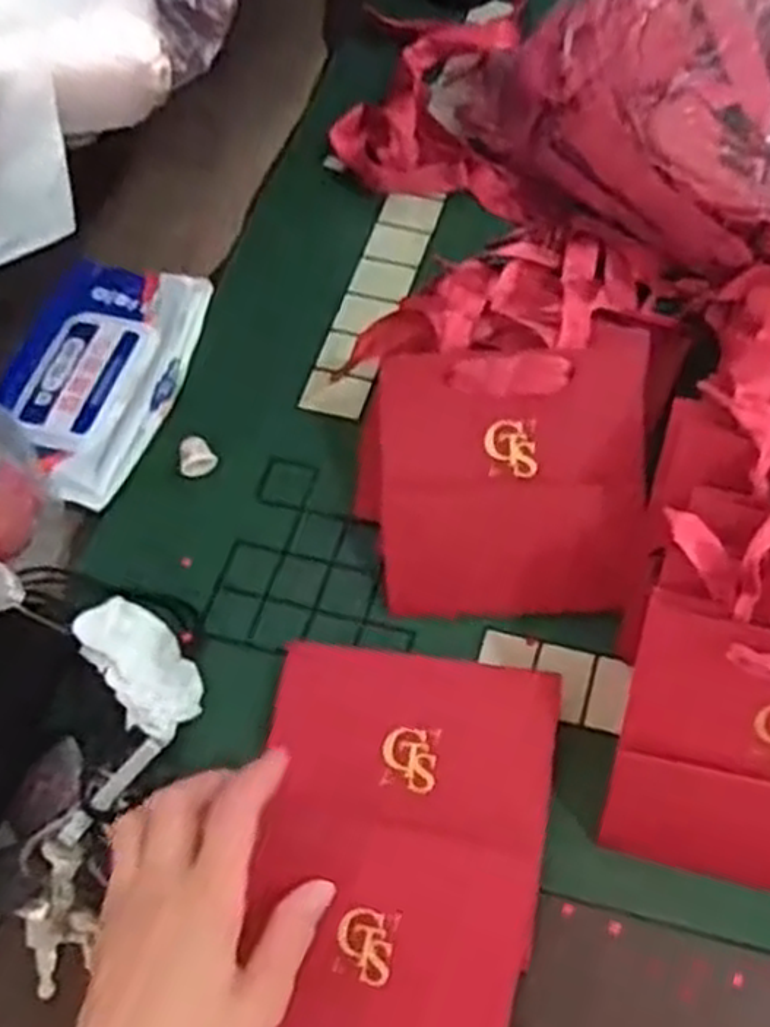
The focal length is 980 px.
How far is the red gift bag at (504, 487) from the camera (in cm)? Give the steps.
Endpoints: (356, 481), (645, 480)
True size: about 15.6 cm
Size in the image = sqrt((645 - 356)^2 + (481 - 480)^2) = 289 px
Distance from the camera = focal length * true size / size in the image = 980 * 15.6 / 289 = 52.9 cm
